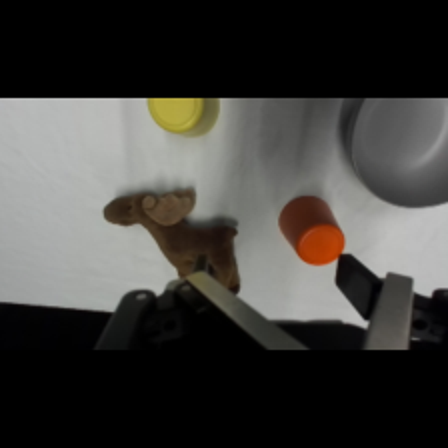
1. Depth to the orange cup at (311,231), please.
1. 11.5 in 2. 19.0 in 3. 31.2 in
1. 11.5 in
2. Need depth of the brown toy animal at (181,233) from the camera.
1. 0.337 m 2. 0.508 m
1. 0.337 m
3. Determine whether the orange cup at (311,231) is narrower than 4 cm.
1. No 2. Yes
1. No
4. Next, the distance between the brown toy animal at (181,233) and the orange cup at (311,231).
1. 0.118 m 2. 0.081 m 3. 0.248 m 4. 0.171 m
4. 0.171 m
